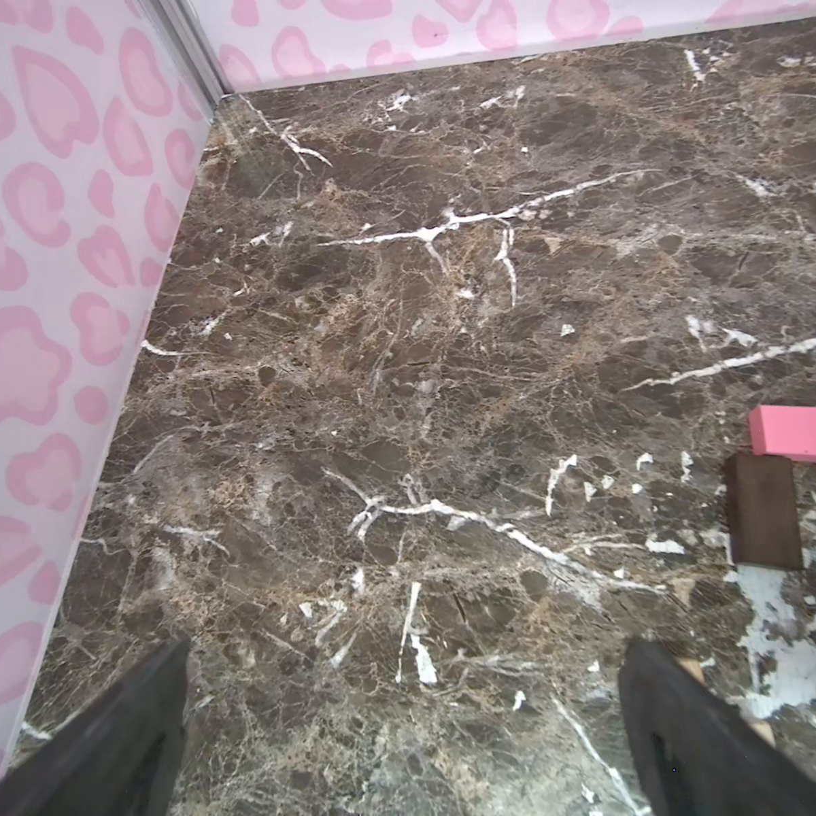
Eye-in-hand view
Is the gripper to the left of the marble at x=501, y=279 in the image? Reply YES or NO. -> YES
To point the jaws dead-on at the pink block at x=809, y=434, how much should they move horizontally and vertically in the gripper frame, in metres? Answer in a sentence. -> It's 0.241 m to the right and 0.048 m down.
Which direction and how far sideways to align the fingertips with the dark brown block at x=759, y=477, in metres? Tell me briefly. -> 0.209 m to the right.
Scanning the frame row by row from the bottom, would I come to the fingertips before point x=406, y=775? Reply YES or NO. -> NO.
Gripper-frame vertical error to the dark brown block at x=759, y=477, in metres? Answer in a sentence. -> Move 0.068 m down.
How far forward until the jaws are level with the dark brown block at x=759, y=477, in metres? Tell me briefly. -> 0.158 m.
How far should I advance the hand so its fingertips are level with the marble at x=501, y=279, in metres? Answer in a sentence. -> The marble at x=501, y=279 is 0.308 m ahead.
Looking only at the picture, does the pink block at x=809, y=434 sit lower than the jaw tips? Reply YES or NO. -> NO.
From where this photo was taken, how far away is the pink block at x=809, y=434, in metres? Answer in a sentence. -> It's roughly 0.270 m from the lens.
